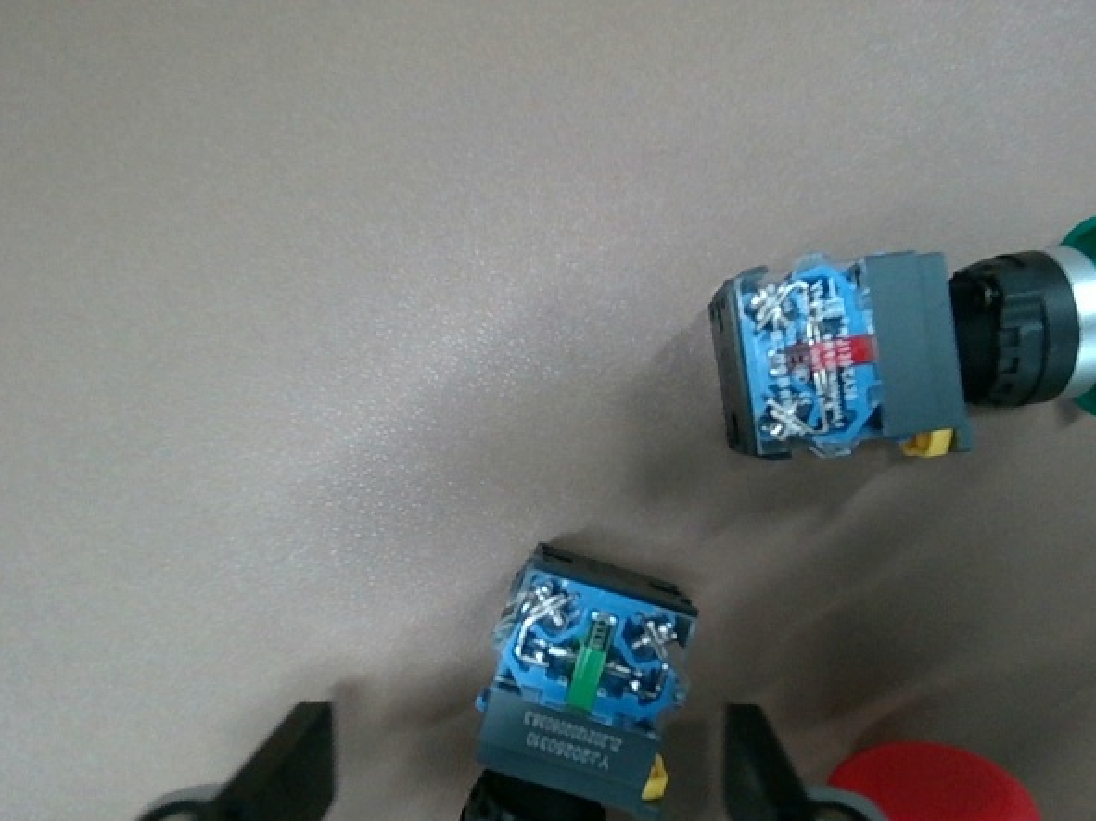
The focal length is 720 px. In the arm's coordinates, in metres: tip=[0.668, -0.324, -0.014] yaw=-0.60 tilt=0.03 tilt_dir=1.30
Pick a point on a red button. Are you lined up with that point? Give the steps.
Red button: at (581, 714)
Spot straight below the gripper: (529, 724)
Offset right in the picture ~ 0.012 m
Offset up in the picture ~ 0.016 m
Picture right, in the arm's axes = (cos(yaw), sin(yaw)) = (cos(-0.60), sin(-0.60)) = (0.825, -0.565)
Picture up, in the arm's axes = (-sin(yaw), cos(yaw)) = (0.565, 0.825)
Move = offset right * picture right + offset up * picture up = 0.012 * (0.825, -0.565) + 0.016 * (0.565, 0.825) = (0.019, 0.006) m
New position = tip + move = (0.668, -0.324) + (0.019, 0.006) = (0.687, -0.318) m
Length of the move = sqrt(0.019**2 + 0.006**2) = 0.01992 m
Lined up (within 0.02 m)? 0.01992 < 0.02, so yes
